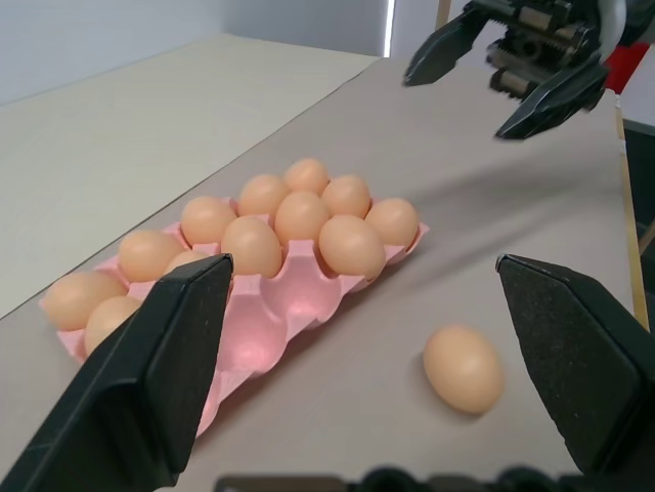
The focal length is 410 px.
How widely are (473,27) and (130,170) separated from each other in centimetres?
33.5

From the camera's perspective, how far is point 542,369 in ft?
0.273

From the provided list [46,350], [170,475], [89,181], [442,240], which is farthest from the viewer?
[89,181]

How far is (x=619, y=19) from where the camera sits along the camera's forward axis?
0.699 feet

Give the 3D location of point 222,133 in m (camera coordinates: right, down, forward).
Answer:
(-0.123, -0.135, 0.473)

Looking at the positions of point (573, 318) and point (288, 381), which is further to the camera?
point (288, 381)

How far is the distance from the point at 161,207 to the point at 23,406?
188 mm

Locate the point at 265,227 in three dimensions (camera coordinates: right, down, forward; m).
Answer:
(-0.040, -0.014, 0.261)

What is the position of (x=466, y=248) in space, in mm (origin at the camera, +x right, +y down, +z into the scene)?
(106, 0, 307)

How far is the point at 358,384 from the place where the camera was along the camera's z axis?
21.9 centimetres

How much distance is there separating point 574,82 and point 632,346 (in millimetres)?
198

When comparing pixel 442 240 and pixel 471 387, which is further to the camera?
pixel 442 240

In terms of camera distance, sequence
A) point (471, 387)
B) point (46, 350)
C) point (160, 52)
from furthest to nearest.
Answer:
point (160, 52) > point (46, 350) > point (471, 387)

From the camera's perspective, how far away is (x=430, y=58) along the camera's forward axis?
244 mm

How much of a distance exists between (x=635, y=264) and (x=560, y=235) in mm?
54

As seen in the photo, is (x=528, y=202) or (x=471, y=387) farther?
(x=528, y=202)

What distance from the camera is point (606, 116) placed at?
518mm

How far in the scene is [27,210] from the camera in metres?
0.352

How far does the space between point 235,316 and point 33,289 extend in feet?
0.521

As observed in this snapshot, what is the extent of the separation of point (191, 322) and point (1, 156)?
49.8 centimetres

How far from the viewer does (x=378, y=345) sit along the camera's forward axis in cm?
24.0

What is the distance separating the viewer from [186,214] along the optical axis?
277mm

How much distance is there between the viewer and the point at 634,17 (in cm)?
22.3
